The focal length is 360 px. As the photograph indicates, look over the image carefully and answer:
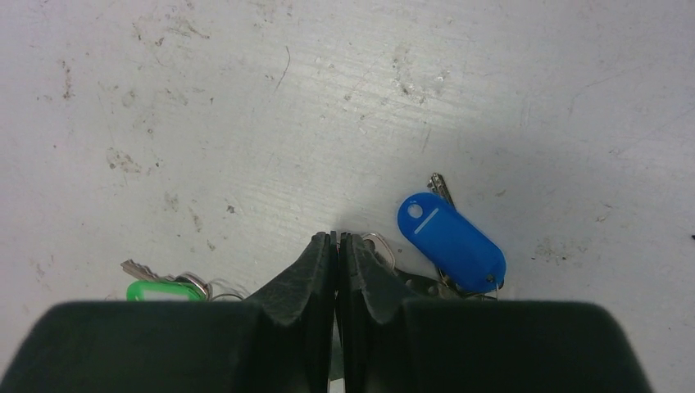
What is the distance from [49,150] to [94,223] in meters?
0.047

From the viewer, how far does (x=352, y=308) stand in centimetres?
8.5

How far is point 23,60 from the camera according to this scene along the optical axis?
188 mm

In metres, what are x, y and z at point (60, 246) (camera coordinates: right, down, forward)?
(-0.162, 0.029, 0.200)

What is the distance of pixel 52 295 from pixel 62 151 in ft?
0.282

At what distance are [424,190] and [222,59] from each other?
0.353ft

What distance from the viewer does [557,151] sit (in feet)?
0.439

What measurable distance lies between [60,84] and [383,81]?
0.557 feet

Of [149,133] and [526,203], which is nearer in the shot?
[526,203]

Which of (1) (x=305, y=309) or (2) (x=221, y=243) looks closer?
(1) (x=305, y=309)

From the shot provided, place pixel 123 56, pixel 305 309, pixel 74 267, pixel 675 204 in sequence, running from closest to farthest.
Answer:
pixel 305 309, pixel 675 204, pixel 123 56, pixel 74 267

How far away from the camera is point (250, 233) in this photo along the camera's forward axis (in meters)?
0.169

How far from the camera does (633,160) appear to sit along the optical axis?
12.8 centimetres

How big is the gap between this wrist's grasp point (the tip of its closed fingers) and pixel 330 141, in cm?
4.2

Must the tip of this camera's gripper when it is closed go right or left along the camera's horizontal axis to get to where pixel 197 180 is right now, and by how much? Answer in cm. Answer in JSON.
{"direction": "left", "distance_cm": 6.8}

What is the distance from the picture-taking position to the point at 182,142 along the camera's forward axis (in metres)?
0.172

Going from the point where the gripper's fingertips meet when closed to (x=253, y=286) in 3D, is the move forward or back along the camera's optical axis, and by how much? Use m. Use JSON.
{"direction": "forward", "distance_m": 0.024}

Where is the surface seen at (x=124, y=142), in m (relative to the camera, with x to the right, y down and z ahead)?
(-0.112, -0.027, 0.180)

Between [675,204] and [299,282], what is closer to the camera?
[299,282]

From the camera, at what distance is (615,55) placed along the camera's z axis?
0.411 feet

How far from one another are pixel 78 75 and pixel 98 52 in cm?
1.8

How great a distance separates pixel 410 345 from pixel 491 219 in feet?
0.390

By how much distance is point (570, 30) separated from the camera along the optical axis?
0.127 metres

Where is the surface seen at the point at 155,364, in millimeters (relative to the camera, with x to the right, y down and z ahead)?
(-16, 14, 30)

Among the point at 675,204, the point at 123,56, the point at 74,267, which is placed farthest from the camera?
the point at 74,267

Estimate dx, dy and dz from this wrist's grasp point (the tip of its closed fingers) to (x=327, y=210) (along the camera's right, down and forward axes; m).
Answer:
(-0.005, -0.012, 0.009)

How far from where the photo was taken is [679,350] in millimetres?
133
